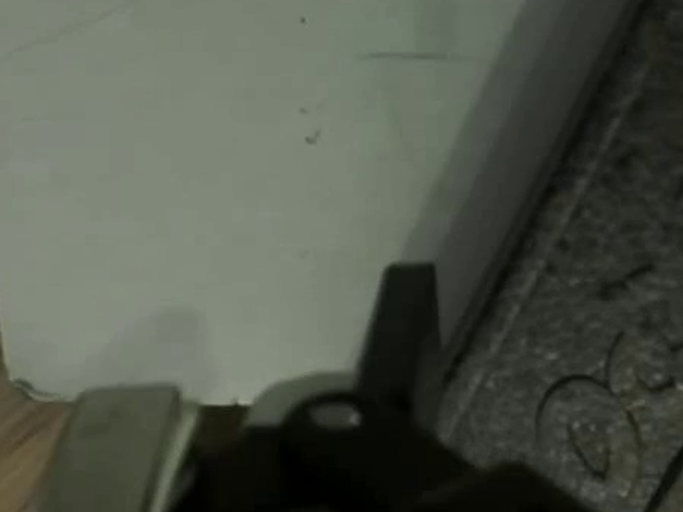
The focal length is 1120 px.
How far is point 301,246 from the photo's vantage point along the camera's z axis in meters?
0.23

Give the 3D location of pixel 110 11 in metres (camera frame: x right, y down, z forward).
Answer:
(-0.044, -0.048, 0.225)

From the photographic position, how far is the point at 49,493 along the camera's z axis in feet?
0.35

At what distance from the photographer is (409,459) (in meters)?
0.10

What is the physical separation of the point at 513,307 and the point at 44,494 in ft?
0.33

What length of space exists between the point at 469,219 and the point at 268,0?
0.185 feet

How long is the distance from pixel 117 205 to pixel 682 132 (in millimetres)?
116

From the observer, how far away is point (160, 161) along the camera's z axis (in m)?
0.23

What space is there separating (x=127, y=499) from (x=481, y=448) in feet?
0.33

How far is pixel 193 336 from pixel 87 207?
33 mm

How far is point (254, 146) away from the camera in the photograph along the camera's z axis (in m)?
0.22

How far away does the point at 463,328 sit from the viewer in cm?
20.2

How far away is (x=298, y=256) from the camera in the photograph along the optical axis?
0.23 metres

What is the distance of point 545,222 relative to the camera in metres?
0.18

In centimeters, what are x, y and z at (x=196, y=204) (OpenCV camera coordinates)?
(-2.8, -1.1, 23.0)

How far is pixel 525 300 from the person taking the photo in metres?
0.19

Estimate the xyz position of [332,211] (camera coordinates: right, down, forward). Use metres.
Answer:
(-0.001, -0.009, 0.222)
